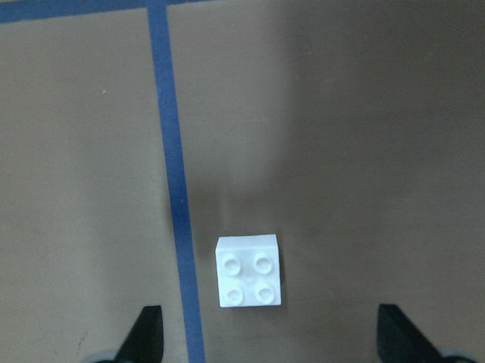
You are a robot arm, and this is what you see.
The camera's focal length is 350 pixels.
(1) State the lateral offset of the block with respect to the gripper tips. Reply in plain English.
Solution: The lateral move that lines the hand up with the block is 1.1 cm to the left.
(2) In this wrist-cam shot, should you move up or down to point straight at the block? Reply in plain English.
Solution: To be aimed dead at the block, I should move in my camera view up.
(3) What's the along-axis gap between the gripper tips and the block? Reply in plain English.
Solution: Along the gripper's pointing direction, the block lies ahead of the fingertips by 2.2 cm.
